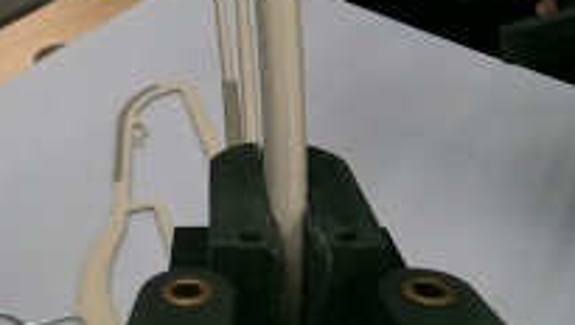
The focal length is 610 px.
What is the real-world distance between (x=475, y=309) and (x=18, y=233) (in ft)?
1.28

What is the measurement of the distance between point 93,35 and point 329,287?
549mm

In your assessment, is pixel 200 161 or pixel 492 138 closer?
pixel 200 161

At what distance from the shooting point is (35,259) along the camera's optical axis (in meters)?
0.39

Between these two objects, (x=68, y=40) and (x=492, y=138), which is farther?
(x=68, y=40)

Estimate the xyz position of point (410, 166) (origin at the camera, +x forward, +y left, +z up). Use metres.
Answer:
(0.495, -0.095, -0.003)

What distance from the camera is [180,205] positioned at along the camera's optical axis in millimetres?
437

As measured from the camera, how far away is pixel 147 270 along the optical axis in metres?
0.39

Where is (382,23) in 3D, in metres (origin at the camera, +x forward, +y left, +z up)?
(0.647, -0.096, 0.144)

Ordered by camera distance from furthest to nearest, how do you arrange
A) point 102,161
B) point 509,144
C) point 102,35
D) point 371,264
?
point 102,35, point 509,144, point 102,161, point 371,264

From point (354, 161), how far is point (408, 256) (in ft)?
0.31

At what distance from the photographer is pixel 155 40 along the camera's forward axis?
22.89 inches

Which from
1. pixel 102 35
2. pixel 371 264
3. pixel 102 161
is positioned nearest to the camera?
pixel 371 264

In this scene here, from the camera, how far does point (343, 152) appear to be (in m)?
0.50

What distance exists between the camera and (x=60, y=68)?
53.2 centimetres

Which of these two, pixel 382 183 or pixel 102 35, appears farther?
pixel 102 35

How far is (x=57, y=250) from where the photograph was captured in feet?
1.30

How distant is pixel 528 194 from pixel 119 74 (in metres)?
0.35

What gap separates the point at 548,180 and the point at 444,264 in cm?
13.2

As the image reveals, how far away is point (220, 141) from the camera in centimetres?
48.8

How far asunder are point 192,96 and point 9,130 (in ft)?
0.51

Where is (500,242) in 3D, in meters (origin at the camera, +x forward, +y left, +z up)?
(0.451, -0.148, -0.056)

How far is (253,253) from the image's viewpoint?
7.9 centimetres
